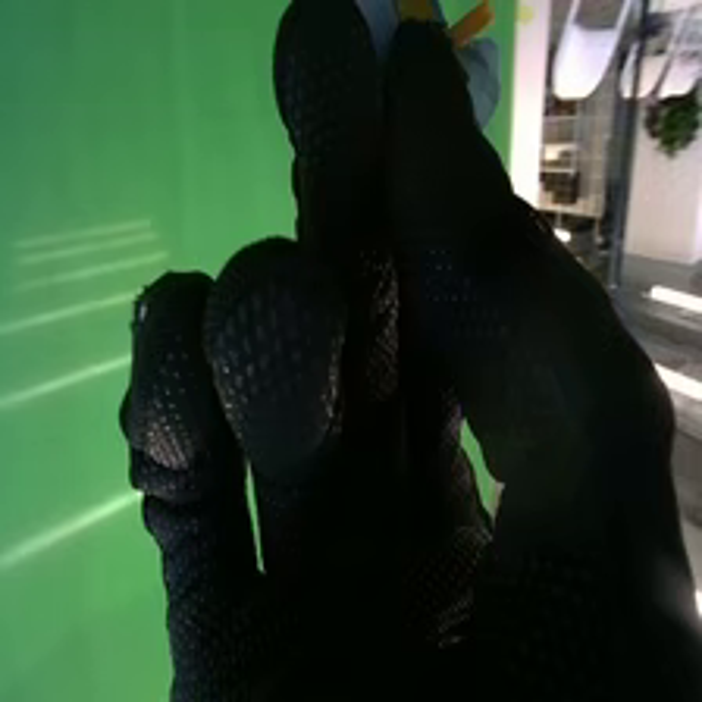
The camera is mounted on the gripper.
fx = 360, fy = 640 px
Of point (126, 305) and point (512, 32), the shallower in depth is point (126, 305).
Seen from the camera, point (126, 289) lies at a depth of 63 centimetres.
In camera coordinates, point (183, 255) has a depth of 67 centimetres.
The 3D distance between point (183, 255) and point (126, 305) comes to 11 centimetres.
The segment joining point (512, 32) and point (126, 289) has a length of 101 centimetres.
